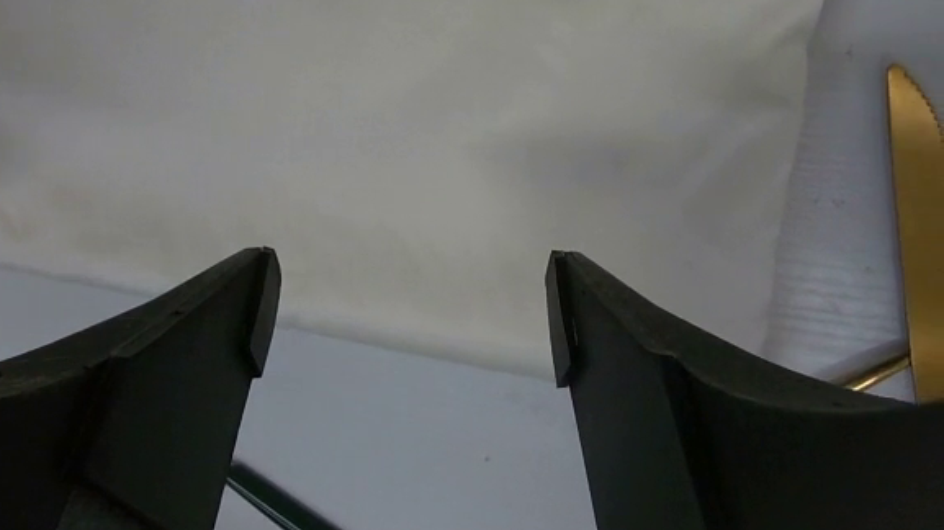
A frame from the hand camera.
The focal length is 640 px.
Along the gripper's forward direction, how far do the fingertips have left to the gold knife?
Options: 0.12 meters | 0.05 meters | 0.08 meters
=> 0.05 meters
fingertips—the cloth @ (414,44) distance?
Options: 0.22 meters | 0.11 meters | 0.06 meters | 0.45 meters
=> 0.11 meters
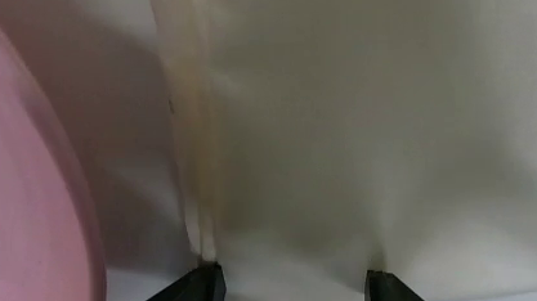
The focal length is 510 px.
fingertips—the pink plate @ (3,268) distance?
Options: 0.13 meters | 0.08 meters | 0.21 meters | 0.36 meters
=> 0.08 meters
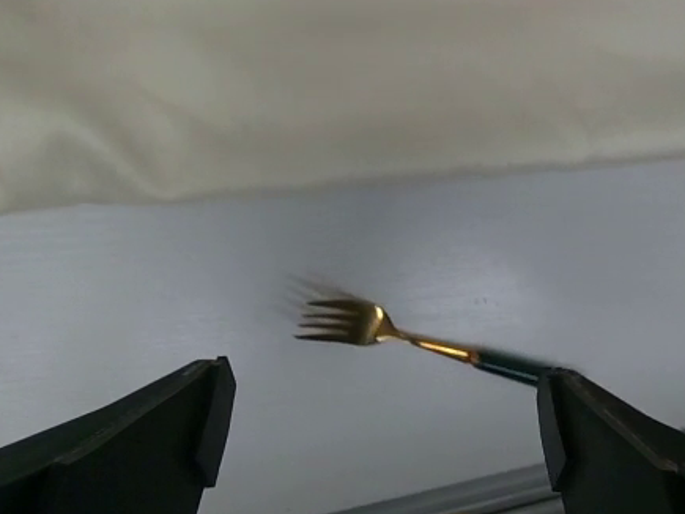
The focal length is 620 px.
fingertips—the fork @ (351,320) distance?
Options: 0.17 meters | 0.27 meters | 0.11 meters | 0.44 meters
=> 0.17 meters
